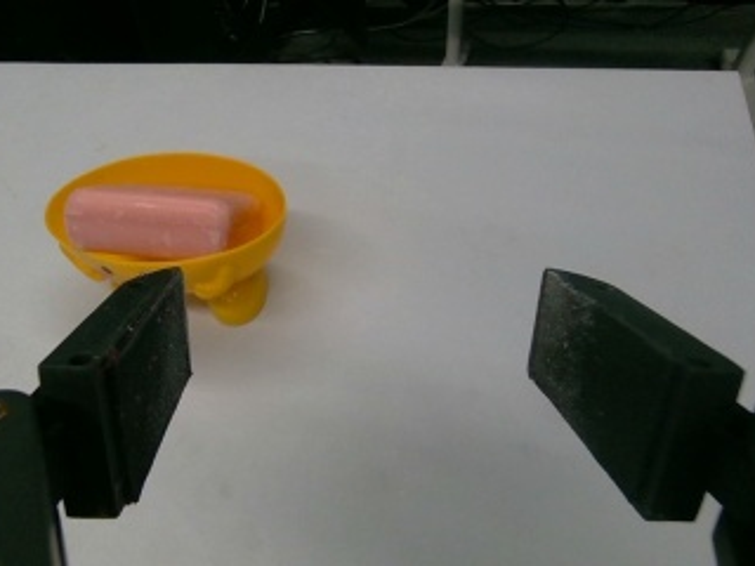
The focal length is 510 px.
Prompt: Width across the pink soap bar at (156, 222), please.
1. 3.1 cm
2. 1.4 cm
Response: 1.

